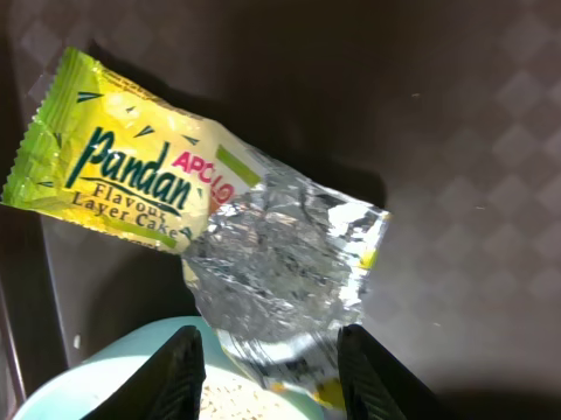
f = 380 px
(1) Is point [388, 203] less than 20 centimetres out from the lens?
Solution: yes
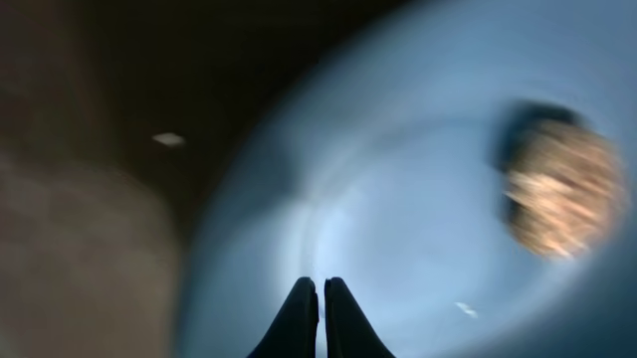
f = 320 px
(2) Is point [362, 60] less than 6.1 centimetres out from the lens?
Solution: no
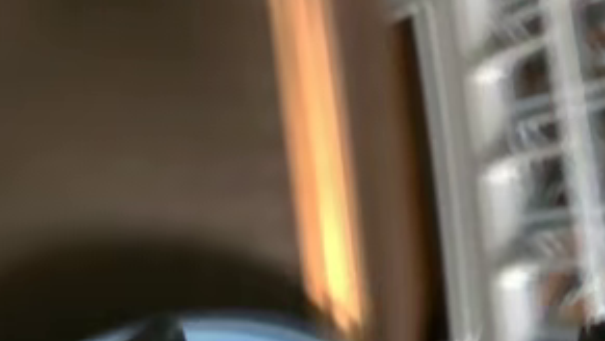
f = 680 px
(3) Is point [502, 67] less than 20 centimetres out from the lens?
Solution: no
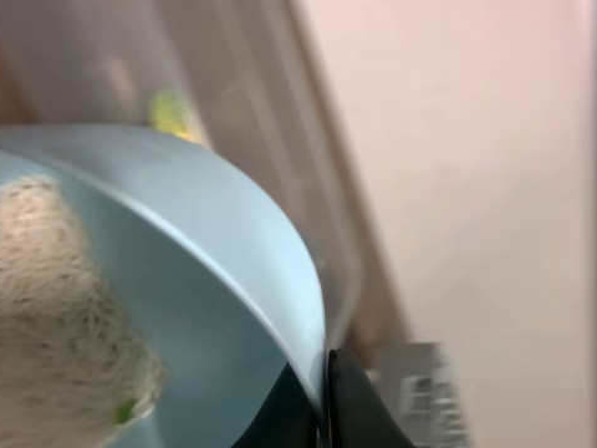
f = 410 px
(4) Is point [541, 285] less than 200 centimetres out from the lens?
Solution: yes
